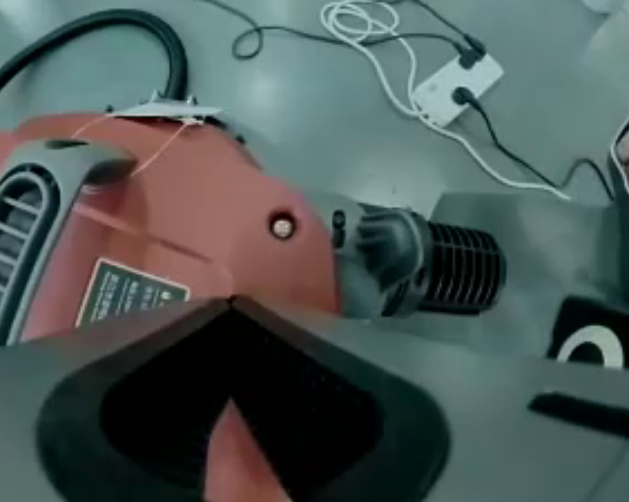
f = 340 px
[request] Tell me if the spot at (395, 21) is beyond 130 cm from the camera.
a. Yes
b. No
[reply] b
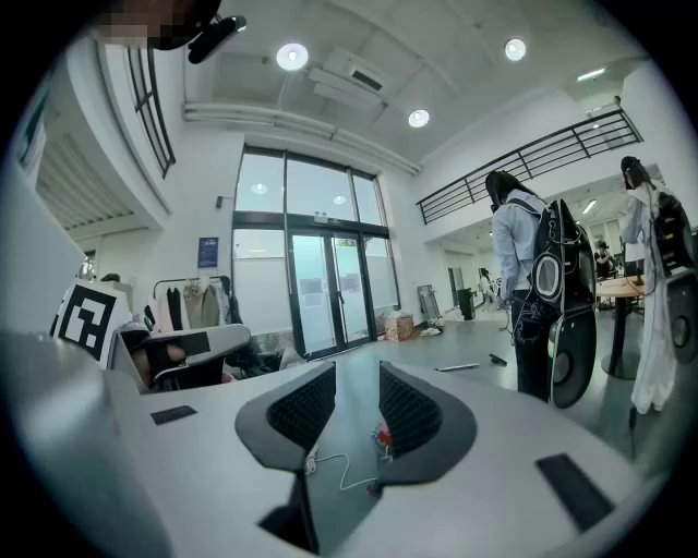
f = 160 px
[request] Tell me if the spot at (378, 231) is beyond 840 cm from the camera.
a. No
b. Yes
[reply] a
